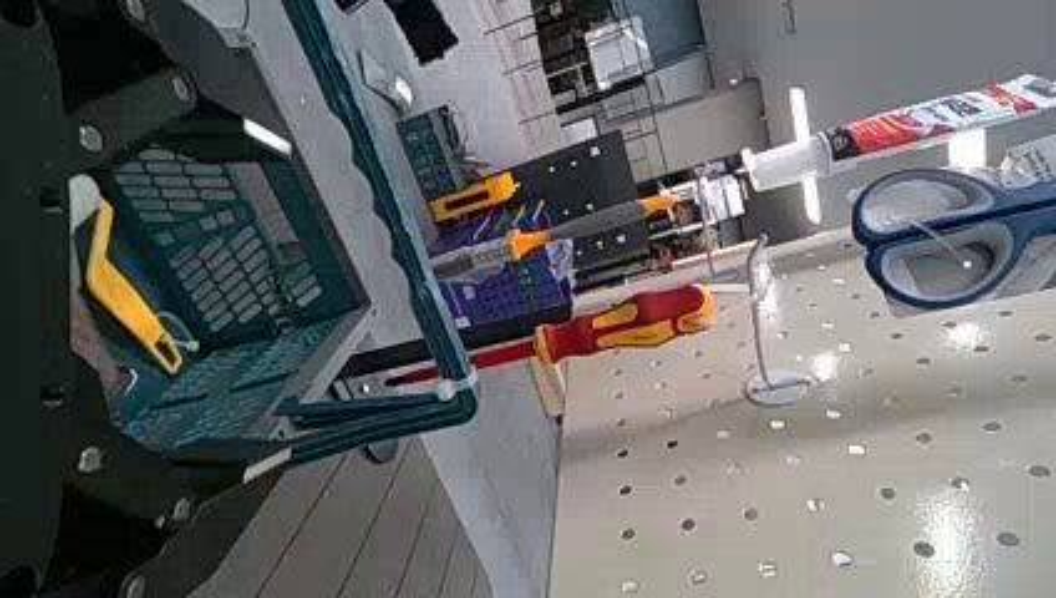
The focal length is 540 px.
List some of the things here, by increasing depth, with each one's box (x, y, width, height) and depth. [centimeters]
white pegboard: [550, 234, 506, 364], 24.6 cm
blue-handled scissors: [852, 169, 204, 140], 25.3 cm
orange gray screwdriver: [386, 284, 331, 102], 29.1 cm
red white glue tube: [742, 75, 314, 117], 40.6 cm
green plastic basket: [97, 147, 264, 301], 40.7 cm
orange gray screwdriver: [431, 194, 246, 88], 47.2 cm
yellow utility knife: [431, 172, 90, 50], 301.0 cm

